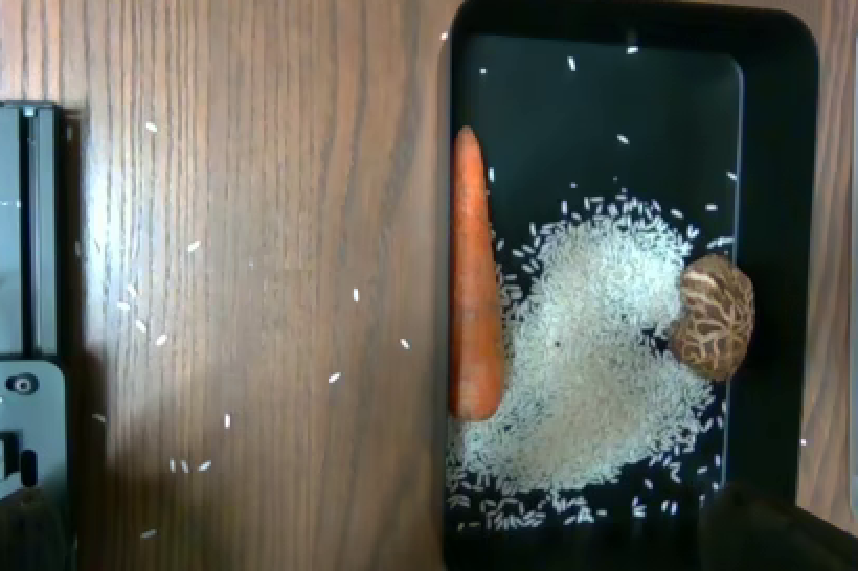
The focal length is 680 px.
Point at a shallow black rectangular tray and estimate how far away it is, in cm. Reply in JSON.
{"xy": [706, 95], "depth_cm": 35.1}
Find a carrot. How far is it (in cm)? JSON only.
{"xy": [478, 335], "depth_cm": 30.9}
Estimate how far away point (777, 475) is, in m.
0.351
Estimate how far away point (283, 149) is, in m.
0.311
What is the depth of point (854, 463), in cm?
39.1
